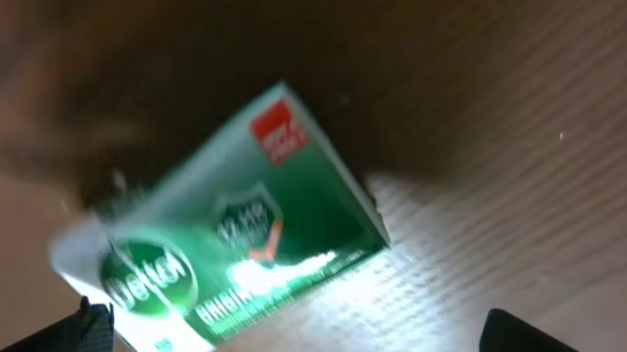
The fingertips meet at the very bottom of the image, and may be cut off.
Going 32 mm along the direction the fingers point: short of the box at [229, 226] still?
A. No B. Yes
A
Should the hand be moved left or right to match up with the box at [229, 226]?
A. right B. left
B
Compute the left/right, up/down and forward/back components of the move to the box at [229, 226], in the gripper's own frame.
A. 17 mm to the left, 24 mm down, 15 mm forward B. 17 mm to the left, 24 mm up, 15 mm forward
B
